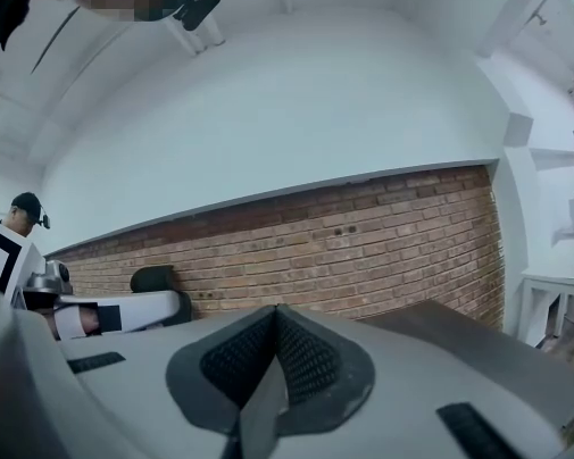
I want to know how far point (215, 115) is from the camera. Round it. 0.77 m.
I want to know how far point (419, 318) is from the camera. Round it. 0.58 m.
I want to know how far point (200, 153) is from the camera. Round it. 0.76 m.
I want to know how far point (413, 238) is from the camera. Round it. 0.74 m.
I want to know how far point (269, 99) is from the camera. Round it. 0.74 m.
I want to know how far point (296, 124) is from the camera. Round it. 0.71 m.
